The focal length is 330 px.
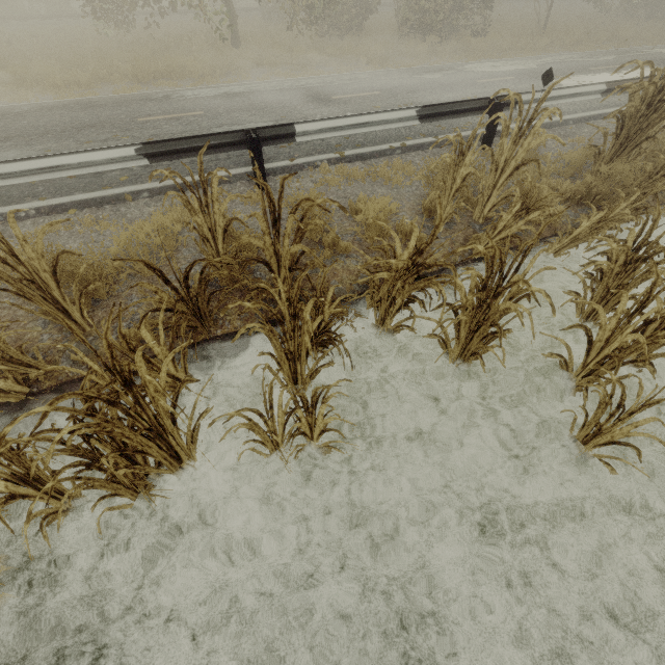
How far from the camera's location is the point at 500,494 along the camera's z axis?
3.07 meters

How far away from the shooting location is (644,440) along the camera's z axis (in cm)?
344

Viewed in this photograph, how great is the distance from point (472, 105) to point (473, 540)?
7.63m

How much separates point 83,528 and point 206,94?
37.3 feet

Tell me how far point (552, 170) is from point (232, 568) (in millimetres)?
7678

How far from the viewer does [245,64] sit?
42.5 ft

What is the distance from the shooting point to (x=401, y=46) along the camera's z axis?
16.0 m

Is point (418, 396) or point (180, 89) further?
point (180, 89)

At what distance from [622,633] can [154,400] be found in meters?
3.72

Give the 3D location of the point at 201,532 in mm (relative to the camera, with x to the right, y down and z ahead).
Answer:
(-1118, 1701, 2828)

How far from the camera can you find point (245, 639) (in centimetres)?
238

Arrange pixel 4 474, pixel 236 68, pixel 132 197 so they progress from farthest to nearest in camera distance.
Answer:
pixel 236 68 → pixel 132 197 → pixel 4 474

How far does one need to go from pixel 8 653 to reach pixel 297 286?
129 inches

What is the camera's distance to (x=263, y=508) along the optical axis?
117 inches

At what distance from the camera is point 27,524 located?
1.87 metres

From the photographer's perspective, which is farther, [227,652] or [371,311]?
[371,311]

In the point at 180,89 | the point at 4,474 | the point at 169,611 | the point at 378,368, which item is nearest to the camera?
the point at 4,474

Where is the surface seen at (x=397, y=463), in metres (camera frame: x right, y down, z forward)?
(0.63, 1.28, 3.25)

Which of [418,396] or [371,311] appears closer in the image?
[418,396]

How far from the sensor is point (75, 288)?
3.31m

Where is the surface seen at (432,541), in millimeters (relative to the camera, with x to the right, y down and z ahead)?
(846, 1767, 2807)

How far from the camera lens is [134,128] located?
24.9 ft

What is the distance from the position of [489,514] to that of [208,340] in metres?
3.36
